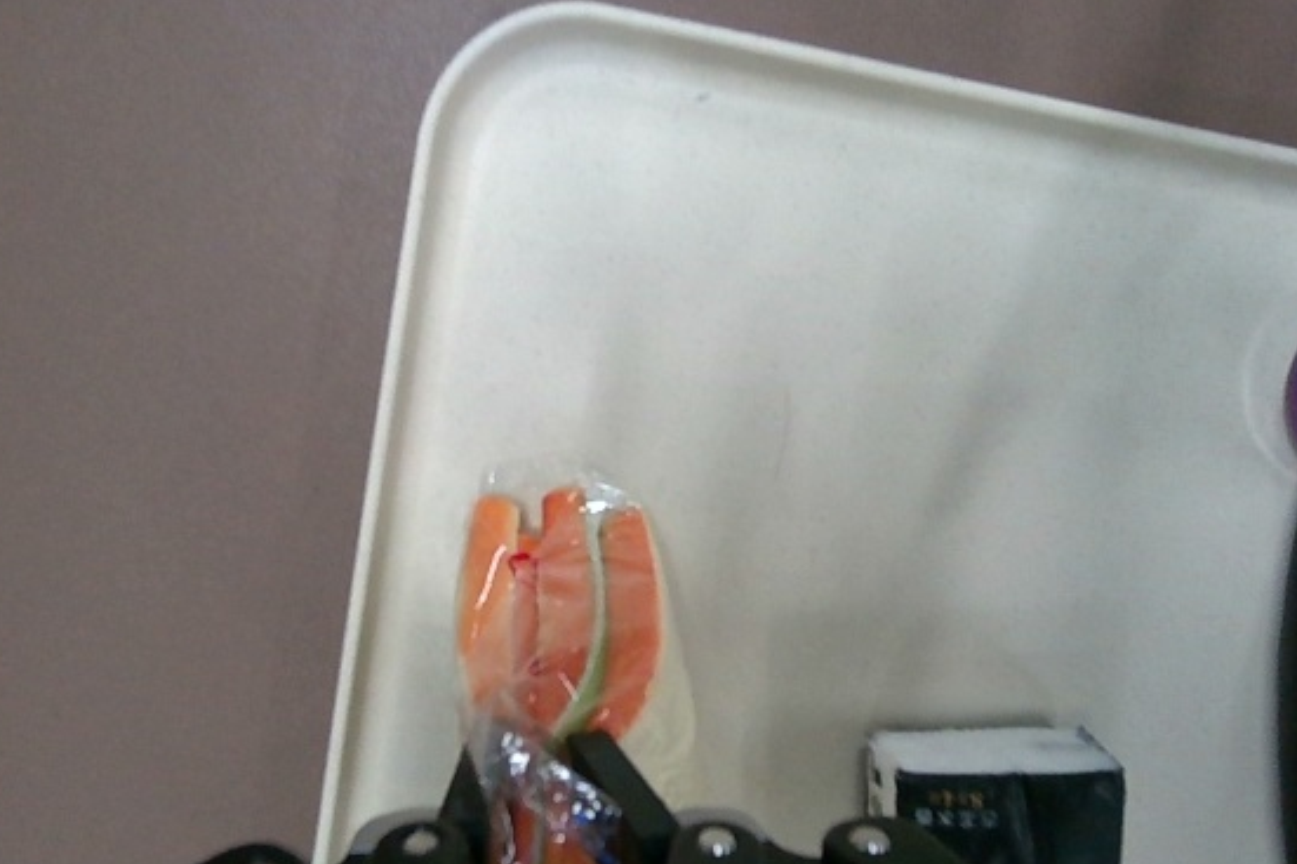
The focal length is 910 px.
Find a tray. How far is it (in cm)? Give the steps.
Pixel: (926, 349)
Endpoints: (377, 422), (1282, 578)
Apparent span = sqrt((1282 - 377)**2 + (578 - 422)**2) = 918 px
Real span ~ 22.2 cm
Distance from the camera = focal length * real span / apparent span = 910 * 22.2 / 918 = 22.0 cm
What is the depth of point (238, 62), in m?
0.202
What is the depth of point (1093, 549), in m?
0.220
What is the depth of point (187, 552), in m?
0.220
